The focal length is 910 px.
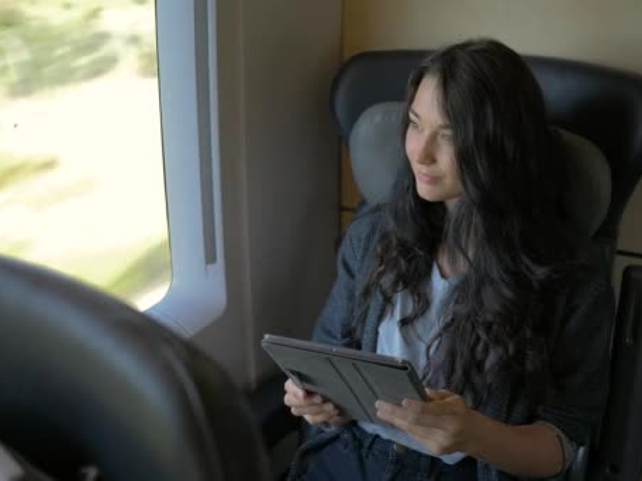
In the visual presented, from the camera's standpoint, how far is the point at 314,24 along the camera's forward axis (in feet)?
6.08

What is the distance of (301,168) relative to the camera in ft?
6.26

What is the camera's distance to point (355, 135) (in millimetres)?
1631

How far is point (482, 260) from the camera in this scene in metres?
1.38

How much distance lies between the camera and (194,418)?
1.79 ft

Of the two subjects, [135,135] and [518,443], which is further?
[135,135]

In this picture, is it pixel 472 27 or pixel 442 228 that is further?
pixel 472 27

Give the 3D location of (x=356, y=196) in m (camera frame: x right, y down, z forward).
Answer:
(0.08, -0.10, 2.08)

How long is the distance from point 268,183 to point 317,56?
298mm

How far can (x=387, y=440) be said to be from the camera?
1.49 metres

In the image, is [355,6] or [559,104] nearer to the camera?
[559,104]

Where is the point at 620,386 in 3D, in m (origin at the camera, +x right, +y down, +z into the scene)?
(0.46, 0.22, 1.37)

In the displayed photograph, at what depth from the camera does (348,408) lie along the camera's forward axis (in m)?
1.42

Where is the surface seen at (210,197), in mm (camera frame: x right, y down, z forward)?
(-201, -78, 1668)

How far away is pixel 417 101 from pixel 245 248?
537 mm

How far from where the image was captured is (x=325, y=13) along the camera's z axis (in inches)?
74.4

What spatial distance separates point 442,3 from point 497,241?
0.68 meters

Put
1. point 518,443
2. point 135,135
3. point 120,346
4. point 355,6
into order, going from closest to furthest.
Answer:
point 120,346 → point 518,443 → point 135,135 → point 355,6

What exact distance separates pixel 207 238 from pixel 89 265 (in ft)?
0.81

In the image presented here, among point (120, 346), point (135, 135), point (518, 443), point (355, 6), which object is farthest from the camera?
point (355, 6)

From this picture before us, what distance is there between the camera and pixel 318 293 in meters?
2.09

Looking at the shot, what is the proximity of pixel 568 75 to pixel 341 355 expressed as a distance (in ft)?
2.36

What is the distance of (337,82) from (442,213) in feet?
1.38
